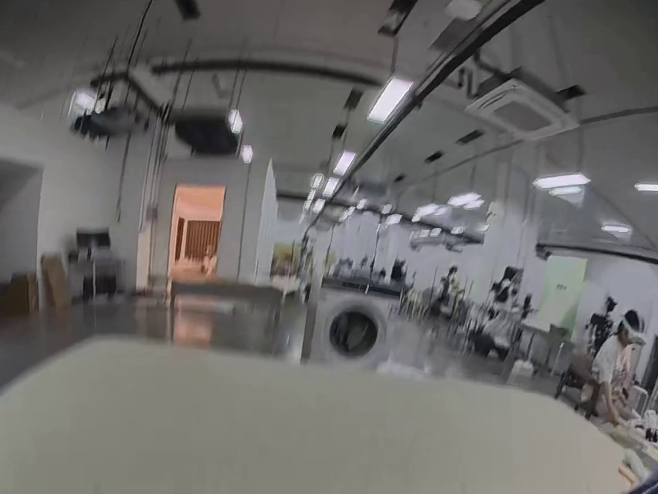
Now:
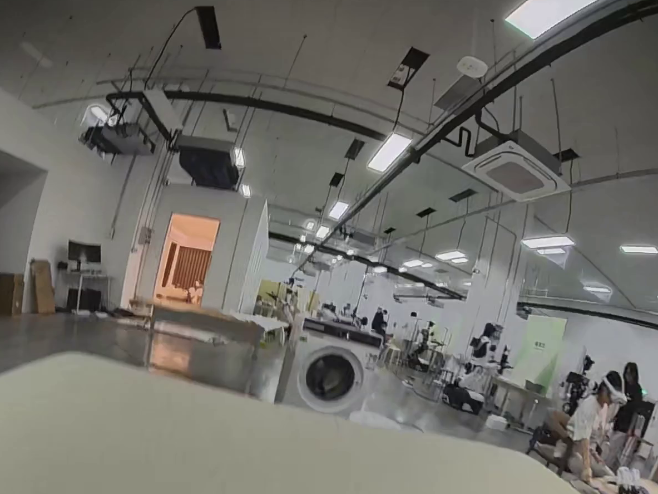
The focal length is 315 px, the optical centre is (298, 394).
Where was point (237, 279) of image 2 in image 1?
[249, 244]
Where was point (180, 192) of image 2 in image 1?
[181, 165]
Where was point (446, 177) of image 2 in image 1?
[451, 119]
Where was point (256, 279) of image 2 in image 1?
[269, 242]
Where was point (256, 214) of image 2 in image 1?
[261, 177]
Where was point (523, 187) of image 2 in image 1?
[531, 126]
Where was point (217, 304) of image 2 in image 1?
[233, 272]
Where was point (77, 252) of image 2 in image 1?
[86, 241]
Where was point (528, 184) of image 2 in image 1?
[535, 122]
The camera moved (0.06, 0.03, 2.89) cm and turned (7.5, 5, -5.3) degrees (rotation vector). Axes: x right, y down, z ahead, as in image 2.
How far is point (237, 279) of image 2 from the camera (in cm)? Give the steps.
In image 1: (249, 244)
Lens distortion: too large to triangulate
Estimated depth ≈ 650.8 cm
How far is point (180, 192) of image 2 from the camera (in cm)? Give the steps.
In image 1: (181, 165)
Lens distortion: too large to triangulate
Estimated depth ≈ 570.4 cm
